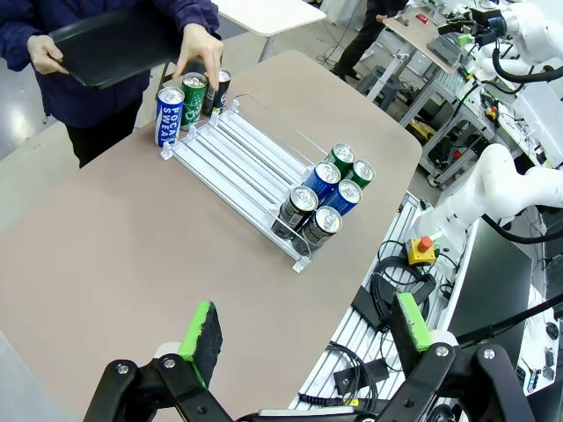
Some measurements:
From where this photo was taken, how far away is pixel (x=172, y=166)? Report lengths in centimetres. 64
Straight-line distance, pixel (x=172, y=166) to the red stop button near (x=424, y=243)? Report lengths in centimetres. 71
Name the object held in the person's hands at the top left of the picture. It is a black rectangular tray.
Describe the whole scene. A tan table holds a white slatted rack with drink cans grouped at both ends, while a person in dark clothing stands beside it with a black tray. Black gripper fingers with bright green parts reach in from the bottom edge. White robot arms, cables and other equipment fill the right side, and another person is partly visible in the background.
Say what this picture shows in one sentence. It shows a robot workspace where drink cans sit in a white rack on a tan table, with a person standing nearby.
